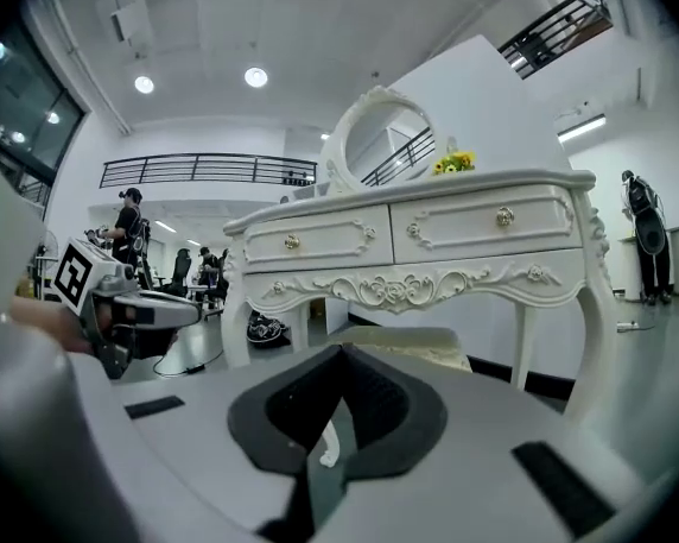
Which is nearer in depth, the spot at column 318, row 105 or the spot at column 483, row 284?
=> The spot at column 483, row 284.
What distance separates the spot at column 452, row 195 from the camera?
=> 11.0in.
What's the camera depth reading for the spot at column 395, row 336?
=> 19.4in.
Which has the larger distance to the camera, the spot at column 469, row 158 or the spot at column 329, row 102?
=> The spot at column 329, row 102.
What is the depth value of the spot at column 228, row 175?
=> 136.5in.
